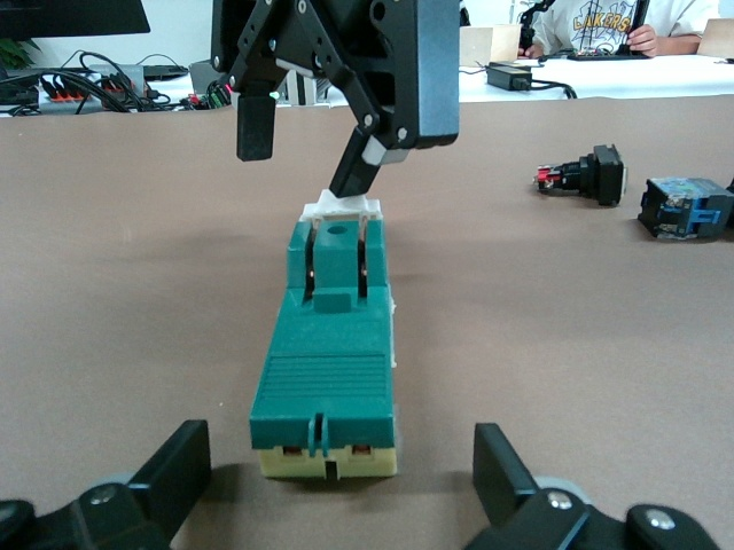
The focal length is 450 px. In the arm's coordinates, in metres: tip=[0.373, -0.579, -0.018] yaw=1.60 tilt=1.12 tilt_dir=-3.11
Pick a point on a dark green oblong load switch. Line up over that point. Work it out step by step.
Dark green oblong load switch: pixel (326, 366)
Going straight down, the gripper lands at: (342, 447)
Gap right in the picture ≈ -0.003 m
Gap up in the picture ≈ 0.001 m
Picture right, in the arm's axes = (cos(yaw), sin(yaw)) = (cos(1.60), sin(1.60)) = (-0.029, 1.000)
Picture up, in the arm's axes = (-sin(yaw), cos(yaw)) = (-1.000, -0.029)
Move = gap right * picture right + gap up * picture up = -0.003 * (-0.029, 1.000) + 0.001 * (-1.000, -0.029) = (-0.001, -0.003) m
Goal = tip + move = (0.373, -0.579) + (-0.001, -0.003) = (0.372, -0.582) m
Length of the move = sqrt((-0.001)^2 + (-0.003)^2) = 0.003 m
Lined up to begin with (within 0.02 m)? 0.003 < 0.02, so yes
